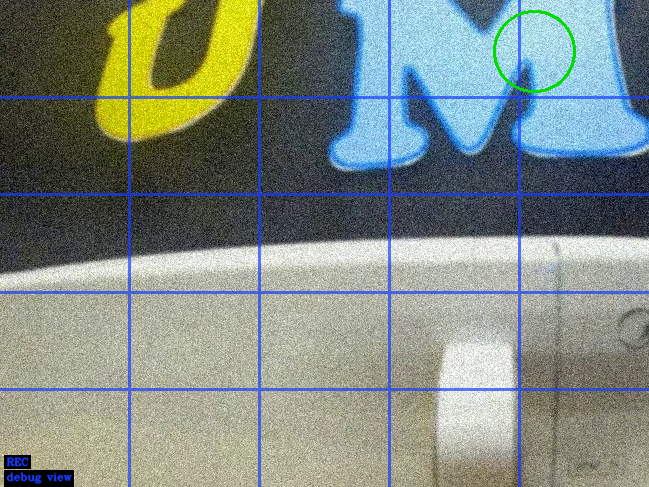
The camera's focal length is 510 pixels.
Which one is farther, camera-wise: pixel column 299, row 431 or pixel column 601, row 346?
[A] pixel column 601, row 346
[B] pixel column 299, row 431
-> B
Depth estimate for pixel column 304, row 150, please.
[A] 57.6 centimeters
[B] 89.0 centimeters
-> A
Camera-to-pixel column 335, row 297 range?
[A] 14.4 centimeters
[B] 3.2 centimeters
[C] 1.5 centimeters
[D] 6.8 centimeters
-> A
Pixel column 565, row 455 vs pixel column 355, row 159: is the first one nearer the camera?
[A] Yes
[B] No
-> A
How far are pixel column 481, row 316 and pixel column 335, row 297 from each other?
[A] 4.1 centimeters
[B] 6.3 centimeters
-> A
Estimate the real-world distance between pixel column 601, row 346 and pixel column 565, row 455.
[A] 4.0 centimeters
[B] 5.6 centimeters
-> A
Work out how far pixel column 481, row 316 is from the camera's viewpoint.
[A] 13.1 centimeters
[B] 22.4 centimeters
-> A
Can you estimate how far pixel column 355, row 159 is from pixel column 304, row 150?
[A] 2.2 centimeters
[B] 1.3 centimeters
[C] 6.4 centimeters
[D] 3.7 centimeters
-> C
